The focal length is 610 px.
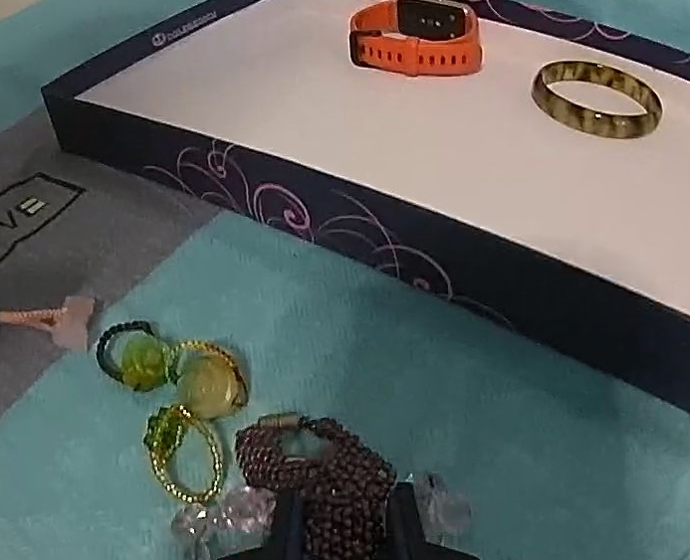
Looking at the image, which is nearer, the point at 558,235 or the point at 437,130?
the point at 558,235

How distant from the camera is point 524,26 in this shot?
29.0 cm

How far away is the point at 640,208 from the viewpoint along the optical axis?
0.679ft

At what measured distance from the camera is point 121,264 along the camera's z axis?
0.201 metres

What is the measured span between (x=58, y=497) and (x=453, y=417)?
105mm

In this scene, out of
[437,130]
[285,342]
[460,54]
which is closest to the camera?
[285,342]

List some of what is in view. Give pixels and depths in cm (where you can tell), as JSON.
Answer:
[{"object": "green bead", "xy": [128, 355], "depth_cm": 16.1}, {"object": "orange watch", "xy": [417, 37]}, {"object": "brown-and-yellow bangle", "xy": [597, 96]}, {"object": "purple bracelet", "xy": [337, 495]}, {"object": "yellow-green charm", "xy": [212, 387], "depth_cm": 15.1}, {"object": "box", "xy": [436, 287], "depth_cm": 17.7}]

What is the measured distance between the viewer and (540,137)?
0.241 m

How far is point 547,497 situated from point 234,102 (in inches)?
8.57

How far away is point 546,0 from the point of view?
0.348 metres

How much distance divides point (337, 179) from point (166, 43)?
7.03 inches

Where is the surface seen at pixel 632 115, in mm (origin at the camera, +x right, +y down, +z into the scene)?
(122, -73, 235)

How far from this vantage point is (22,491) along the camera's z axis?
0.458ft

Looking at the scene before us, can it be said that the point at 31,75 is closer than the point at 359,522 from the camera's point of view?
No

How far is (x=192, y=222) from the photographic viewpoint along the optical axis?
0.703 feet

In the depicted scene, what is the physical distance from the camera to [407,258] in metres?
0.175

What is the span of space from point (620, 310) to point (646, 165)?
0.382 feet

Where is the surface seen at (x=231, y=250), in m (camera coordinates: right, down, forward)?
(-0.038, -0.010, 0.202)
